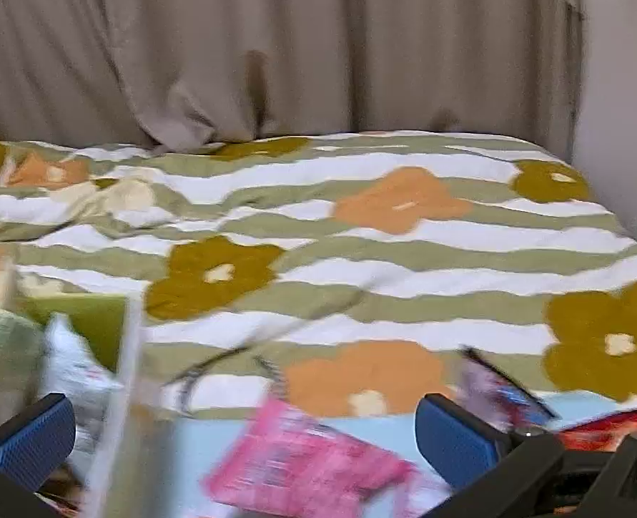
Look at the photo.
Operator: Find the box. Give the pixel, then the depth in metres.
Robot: [122, 398], 0.31 m
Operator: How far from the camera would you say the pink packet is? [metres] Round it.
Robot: 0.34 m
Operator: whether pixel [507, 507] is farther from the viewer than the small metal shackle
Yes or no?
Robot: I can't see the small metal shackle here.
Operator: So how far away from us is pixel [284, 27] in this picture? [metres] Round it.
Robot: 1.22 m
